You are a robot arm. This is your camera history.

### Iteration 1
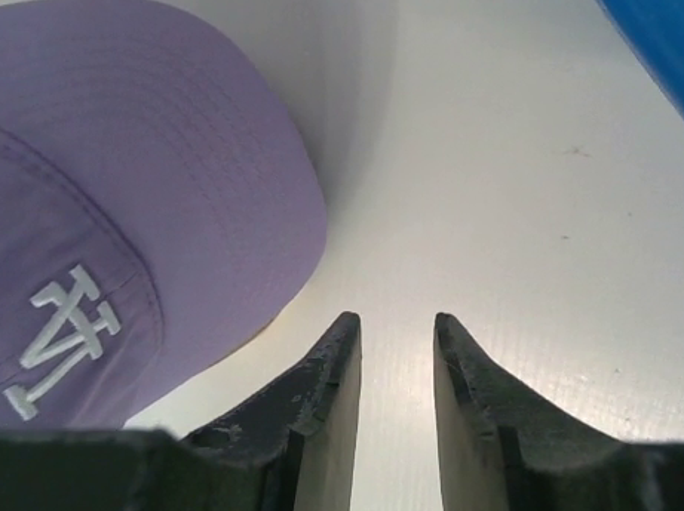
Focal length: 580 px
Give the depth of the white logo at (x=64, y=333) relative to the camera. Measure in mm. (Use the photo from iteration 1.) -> approx. 171 millimeters

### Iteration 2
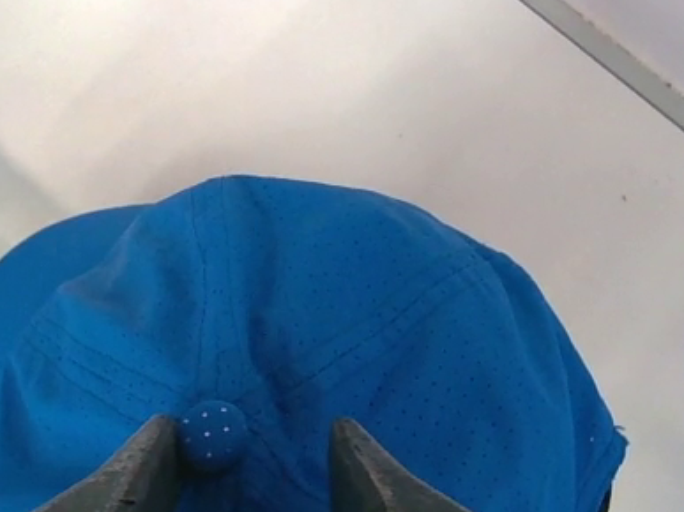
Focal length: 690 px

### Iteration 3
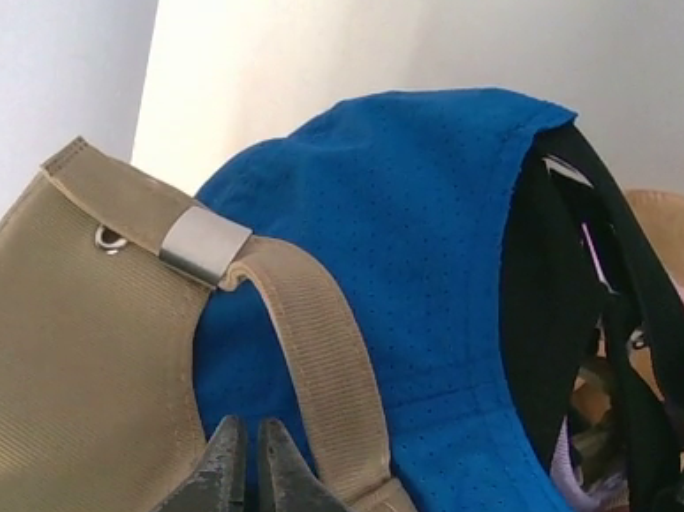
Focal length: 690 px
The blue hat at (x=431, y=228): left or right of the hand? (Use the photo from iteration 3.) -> right
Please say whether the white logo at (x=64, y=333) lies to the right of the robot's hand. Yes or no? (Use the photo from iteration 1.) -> no
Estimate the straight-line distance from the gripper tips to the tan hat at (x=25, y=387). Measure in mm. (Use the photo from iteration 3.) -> approx. 56 millimeters
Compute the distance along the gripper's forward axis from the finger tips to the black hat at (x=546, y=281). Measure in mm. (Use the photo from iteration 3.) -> approx. 30 millimeters
